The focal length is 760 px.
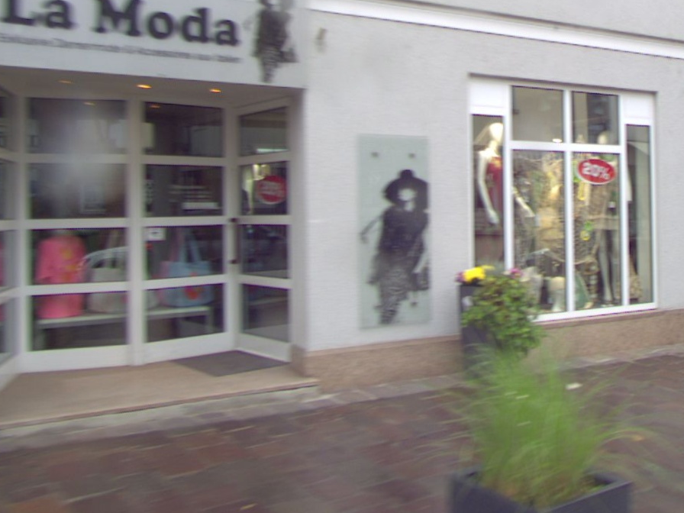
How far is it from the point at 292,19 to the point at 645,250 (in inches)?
172

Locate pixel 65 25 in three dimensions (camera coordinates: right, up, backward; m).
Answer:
(-1.78, 1.46, -5.18)

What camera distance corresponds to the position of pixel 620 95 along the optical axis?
7165 millimetres

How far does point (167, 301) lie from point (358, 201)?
219 cm

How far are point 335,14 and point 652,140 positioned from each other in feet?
12.0

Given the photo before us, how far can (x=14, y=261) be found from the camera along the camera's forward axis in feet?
21.2

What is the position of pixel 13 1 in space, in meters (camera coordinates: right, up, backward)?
(-2.03, 1.55, -5.01)

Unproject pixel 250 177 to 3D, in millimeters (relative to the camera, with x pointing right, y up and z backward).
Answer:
(-832, 709, -7187)

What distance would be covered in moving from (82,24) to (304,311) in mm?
2518

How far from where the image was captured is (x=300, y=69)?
580 cm

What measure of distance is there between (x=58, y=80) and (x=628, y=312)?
5.37 m

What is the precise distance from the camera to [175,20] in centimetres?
539

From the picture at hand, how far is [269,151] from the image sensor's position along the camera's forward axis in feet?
21.6

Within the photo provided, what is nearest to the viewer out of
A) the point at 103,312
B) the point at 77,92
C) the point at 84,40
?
the point at 84,40

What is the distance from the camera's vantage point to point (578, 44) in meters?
6.78

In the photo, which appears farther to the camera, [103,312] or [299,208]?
[103,312]

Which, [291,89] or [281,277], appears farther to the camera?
[281,277]

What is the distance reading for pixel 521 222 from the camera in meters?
7.66

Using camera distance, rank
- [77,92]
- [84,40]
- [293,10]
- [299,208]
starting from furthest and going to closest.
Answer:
[77,92]
[299,208]
[293,10]
[84,40]

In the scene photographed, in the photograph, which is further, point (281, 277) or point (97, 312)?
point (97, 312)

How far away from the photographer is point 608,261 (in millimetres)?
7904

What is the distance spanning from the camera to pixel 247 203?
23.1 feet

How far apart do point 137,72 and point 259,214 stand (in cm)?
216
